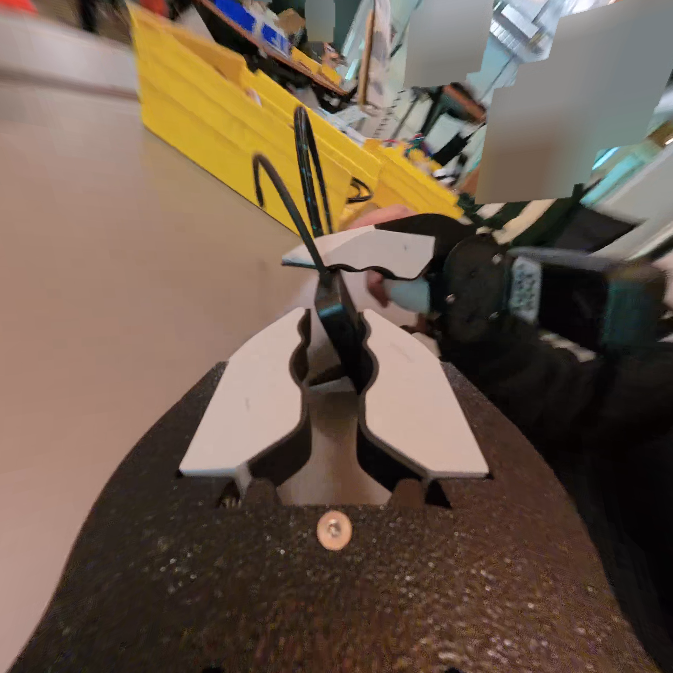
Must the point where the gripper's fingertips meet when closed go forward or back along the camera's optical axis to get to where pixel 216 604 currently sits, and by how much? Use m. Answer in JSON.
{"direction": "back", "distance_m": 0.102}

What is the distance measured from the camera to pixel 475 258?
184 millimetres

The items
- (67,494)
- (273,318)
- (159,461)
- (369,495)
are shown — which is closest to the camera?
(159,461)

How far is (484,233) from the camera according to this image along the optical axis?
184mm

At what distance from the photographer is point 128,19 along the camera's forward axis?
3.384 m

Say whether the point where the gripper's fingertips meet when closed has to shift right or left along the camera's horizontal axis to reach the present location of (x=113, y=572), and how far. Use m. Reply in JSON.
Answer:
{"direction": "left", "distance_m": 0.037}

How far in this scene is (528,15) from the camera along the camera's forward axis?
4001 millimetres

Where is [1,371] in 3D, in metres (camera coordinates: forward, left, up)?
(0.136, 0.161, -0.017)

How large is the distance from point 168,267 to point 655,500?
0.429m

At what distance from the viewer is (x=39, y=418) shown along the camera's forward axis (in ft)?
0.434

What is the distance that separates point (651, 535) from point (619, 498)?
0.036m

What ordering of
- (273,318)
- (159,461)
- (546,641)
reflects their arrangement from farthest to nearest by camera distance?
(273,318), (159,461), (546,641)

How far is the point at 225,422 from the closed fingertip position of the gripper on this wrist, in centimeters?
8.3

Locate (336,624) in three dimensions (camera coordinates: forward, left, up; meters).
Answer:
(0.039, 0.000, -0.040)

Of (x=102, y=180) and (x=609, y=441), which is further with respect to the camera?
(x=609, y=441)

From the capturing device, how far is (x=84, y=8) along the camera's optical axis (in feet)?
4.925

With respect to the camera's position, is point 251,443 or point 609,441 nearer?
point 251,443

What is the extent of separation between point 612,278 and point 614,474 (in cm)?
25.1

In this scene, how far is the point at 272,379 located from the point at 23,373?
146mm

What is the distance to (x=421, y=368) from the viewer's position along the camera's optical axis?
9.0cm

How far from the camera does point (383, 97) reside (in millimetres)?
1133

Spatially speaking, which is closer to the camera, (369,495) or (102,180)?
(369,495)

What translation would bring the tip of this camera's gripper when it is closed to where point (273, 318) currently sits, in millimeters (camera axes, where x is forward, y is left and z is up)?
(110, 56, 6)

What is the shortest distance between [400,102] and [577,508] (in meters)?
5.888

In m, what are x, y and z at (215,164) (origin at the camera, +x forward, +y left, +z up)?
(0.359, 0.154, 0.218)

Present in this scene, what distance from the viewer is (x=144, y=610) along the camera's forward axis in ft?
0.133

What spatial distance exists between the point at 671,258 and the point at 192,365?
795mm
